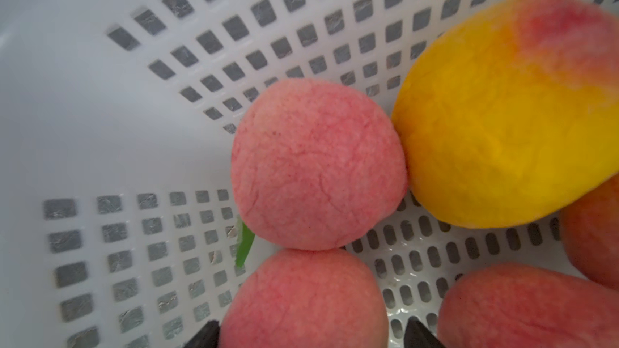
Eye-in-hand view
Based on the image, should the gripper go left or right to approach the white basket @ x=84, y=128? -> Left
Which way across the photo must the peach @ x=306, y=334 be dragged so that it reaches the white basket @ x=84, y=128? Answer right or left. -> Left
Assuming the white basket @ x=84, y=128 stays put, should the peach be carried down or up in the picture to reach it? -> Up
Would a 2 inches advance along the gripper axis move the fingertips beyond the level of the white basket @ x=84, y=128? -> Yes
